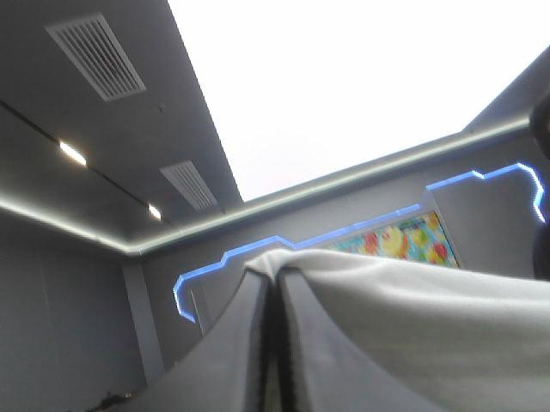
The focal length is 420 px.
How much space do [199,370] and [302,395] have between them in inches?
0.69

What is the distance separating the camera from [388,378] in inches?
2.65

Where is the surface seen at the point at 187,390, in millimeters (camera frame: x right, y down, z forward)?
(-12, 30, 63)

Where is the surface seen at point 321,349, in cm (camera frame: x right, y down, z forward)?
(0.9, 2.9, 7.6)

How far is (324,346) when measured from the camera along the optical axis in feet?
0.253

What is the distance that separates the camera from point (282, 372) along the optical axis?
9.9 centimetres

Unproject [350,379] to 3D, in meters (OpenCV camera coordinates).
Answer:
(0.012, 0.030, 0.066)

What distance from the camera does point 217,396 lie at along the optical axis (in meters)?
0.061

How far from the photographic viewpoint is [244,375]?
0.068m

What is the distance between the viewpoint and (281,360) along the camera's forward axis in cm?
10.1

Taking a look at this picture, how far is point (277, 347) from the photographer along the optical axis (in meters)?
0.108

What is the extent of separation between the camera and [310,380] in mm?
66

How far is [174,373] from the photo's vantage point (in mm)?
69
